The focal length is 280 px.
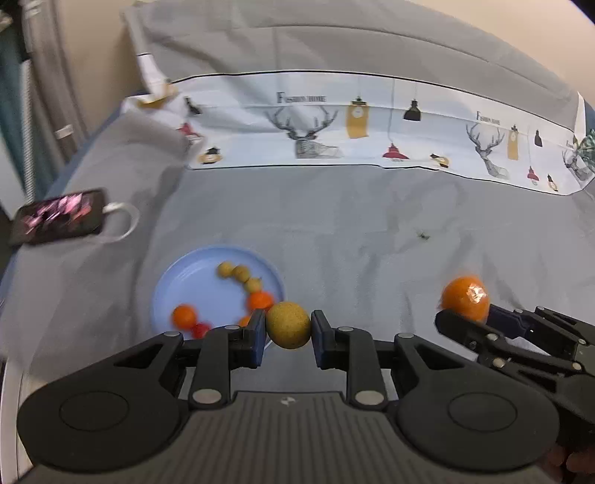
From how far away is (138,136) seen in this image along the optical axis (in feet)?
1.304

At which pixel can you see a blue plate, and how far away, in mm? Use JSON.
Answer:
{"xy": [186, 283], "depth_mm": 402}

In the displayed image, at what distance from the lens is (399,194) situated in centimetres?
57.4

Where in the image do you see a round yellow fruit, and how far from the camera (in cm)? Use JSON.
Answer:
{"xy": [288, 326], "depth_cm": 12.6}

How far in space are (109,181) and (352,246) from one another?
0.412 meters

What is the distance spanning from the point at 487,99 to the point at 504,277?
0.577m

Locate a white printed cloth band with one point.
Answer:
(372, 127)

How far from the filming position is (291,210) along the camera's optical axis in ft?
1.731

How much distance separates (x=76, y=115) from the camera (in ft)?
2.202

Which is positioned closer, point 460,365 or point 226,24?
point 460,365

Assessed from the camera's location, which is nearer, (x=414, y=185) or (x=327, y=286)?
(x=327, y=286)

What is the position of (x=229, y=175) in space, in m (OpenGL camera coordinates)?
(-0.133, 0.161, -0.583)

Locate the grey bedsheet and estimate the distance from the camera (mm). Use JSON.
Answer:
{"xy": [353, 223], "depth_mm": 513}

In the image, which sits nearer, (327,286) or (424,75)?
(327,286)

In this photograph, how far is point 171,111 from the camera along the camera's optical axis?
0.512 m

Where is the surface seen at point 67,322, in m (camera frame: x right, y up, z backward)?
(-0.224, -0.074, -0.204)

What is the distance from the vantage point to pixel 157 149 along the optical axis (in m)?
0.438

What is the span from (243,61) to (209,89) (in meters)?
0.107

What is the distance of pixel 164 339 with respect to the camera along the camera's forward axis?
0.289ft

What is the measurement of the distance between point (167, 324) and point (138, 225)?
15.0 centimetres

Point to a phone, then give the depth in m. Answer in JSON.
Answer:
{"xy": [60, 216], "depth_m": 0.263}

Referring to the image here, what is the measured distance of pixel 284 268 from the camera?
1.456 ft
